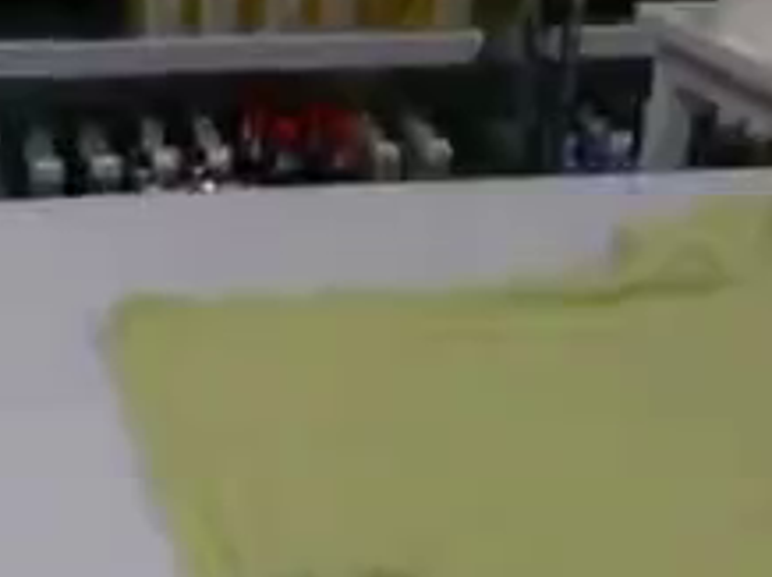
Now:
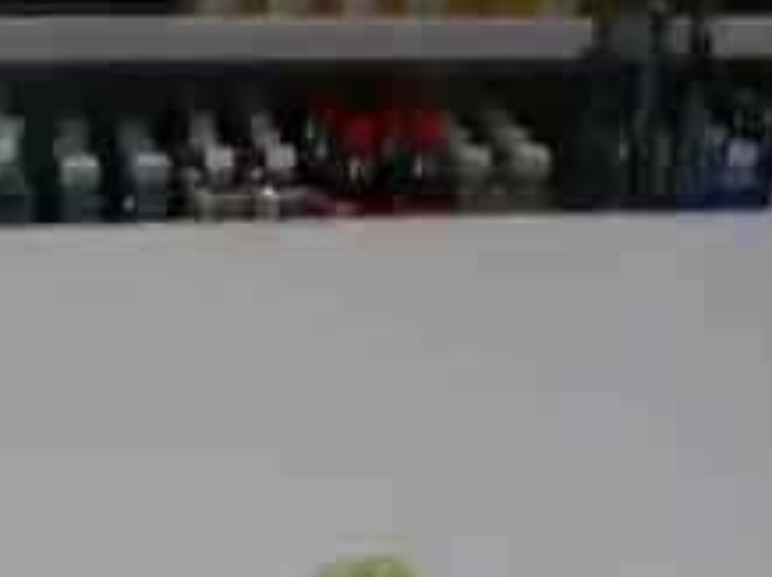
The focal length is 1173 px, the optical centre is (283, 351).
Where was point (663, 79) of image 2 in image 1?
[539, 80]
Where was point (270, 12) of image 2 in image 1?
[204, 32]
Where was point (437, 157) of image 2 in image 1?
[354, 151]
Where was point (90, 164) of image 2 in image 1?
[55, 165]
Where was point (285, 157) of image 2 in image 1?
[222, 155]
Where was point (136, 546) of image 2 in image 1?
[66, 374]
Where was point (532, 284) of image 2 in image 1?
[348, 229]
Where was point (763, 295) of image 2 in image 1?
[507, 232]
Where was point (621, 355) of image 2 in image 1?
[394, 269]
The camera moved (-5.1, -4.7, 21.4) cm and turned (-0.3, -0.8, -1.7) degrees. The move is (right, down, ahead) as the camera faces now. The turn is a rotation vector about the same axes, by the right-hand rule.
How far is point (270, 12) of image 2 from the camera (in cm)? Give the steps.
Same point in image 1: (204, 32)
Lens distortion: small
Without the rotation = (204, 32) rotated by (0.3, 0.8, 1.7) degrees = (230, 24)
Parallax in x = 230 − 270 = -40 px
Pixels from centre = 230 − 283 = -53 px
Depth = (focal length × move right − pixels from centre × move ahead) / parallax = (1173 × (-5.1) − (-53) × 21.4) / (-40) = (-5982.3 − (-1134.2)) / (-40) = -4848.1 / (-40) = 121.2 cm
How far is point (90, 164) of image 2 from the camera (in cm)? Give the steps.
Same point in image 1: (55, 165)
Lens distortion: small
Without the rotation = (55, 165) rotated by (0.3, 0.8, 1.7) degrees = (77, 153)
Parallax in x = 77 − 90 = -13 px
Pixels from centre = 77 − 283 = -206 px
Depth = (focal length × move right − pixels from centre × move ahead) / parallax = (1173 × (-5.1) − (-206) × 21.4) / (-13) = (-5982.3 − (-4408.4)) / (-13) = -1573.9 / (-13) = 121.1 cm
